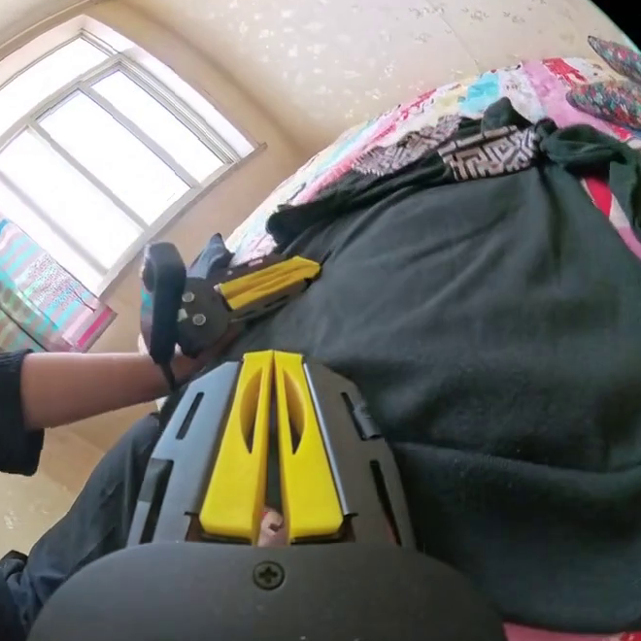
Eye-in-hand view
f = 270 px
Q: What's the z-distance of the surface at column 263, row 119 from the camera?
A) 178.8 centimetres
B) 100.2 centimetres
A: A)
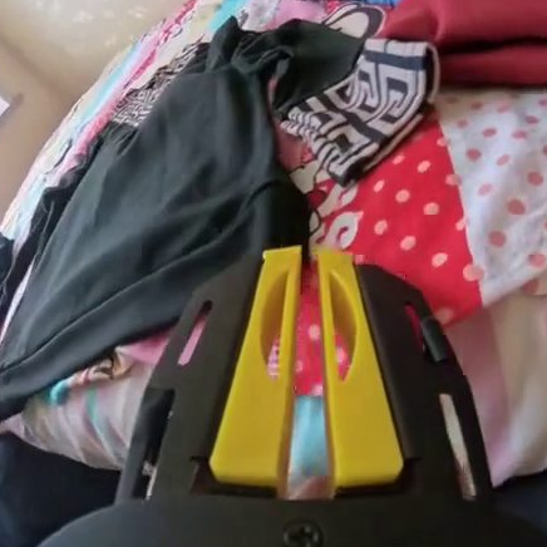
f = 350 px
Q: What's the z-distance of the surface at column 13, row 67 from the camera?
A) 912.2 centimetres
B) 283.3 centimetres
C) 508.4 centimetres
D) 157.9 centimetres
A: D)
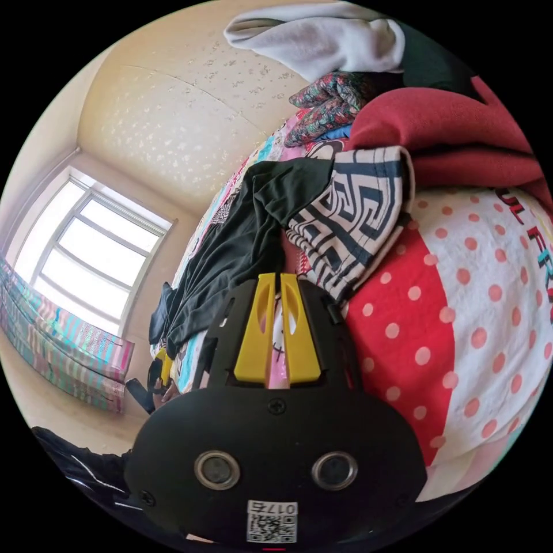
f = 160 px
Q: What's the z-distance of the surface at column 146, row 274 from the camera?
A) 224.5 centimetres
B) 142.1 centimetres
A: B)
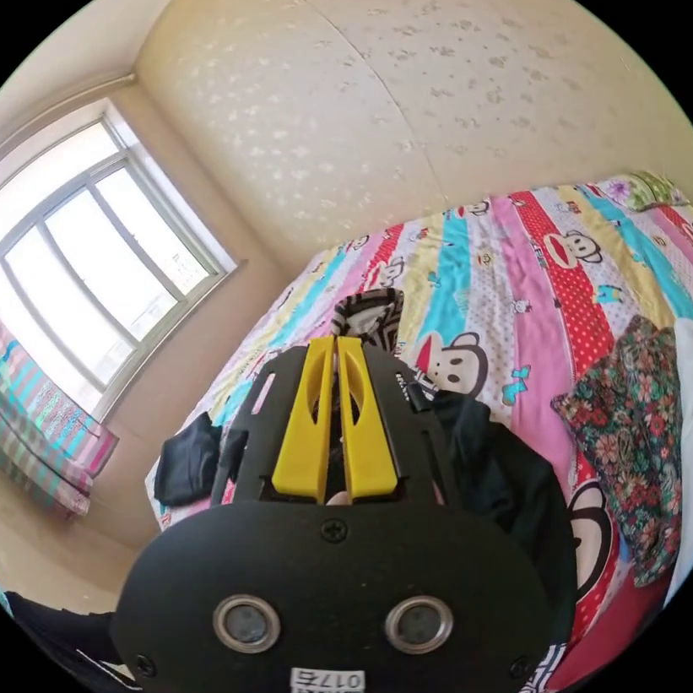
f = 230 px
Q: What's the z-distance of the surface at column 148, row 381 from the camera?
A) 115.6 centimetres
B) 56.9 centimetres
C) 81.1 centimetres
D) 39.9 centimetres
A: A)
